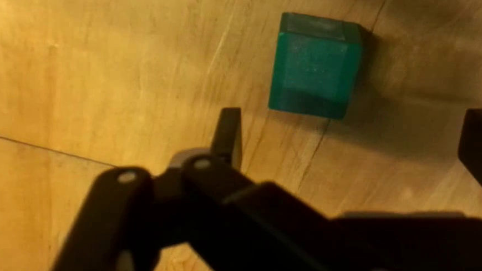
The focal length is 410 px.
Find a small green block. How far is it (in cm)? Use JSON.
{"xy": [319, 45], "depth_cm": 16.7}
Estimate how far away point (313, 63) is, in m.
0.17
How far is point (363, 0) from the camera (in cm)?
19.2
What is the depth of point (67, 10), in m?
0.20
